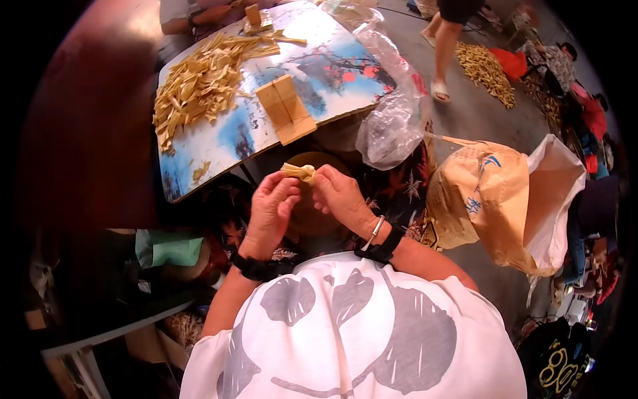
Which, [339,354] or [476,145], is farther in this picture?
[476,145]

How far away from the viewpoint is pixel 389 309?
203 millimetres

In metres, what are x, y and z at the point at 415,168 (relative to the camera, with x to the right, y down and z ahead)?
(0.207, -0.104, 0.396)

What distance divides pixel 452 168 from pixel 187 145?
2.506ft

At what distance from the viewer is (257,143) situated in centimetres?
37.4

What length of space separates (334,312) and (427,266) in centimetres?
17.8

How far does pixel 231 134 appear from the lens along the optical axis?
1.250ft

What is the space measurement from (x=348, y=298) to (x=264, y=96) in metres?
0.369

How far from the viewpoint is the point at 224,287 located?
1.015 feet

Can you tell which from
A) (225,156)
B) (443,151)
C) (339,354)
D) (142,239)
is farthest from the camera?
(443,151)

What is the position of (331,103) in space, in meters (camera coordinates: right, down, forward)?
(0.026, -0.233, 0.372)

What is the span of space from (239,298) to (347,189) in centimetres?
25.2

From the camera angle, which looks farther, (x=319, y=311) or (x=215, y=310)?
(x=215, y=310)

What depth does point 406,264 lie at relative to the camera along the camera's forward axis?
304mm

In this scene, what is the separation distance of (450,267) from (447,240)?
1.750 feet

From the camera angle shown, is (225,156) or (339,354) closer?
(339,354)

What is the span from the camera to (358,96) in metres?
0.369

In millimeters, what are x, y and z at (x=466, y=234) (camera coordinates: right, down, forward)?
(529, 63, 592)

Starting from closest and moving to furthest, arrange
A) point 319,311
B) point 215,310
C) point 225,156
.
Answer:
point 319,311 → point 215,310 → point 225,156

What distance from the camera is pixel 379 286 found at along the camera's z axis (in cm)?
24.4

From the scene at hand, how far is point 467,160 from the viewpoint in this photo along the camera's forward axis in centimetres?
51.8

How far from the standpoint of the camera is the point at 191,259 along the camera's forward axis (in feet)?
2.225

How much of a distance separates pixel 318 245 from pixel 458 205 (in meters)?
0.548
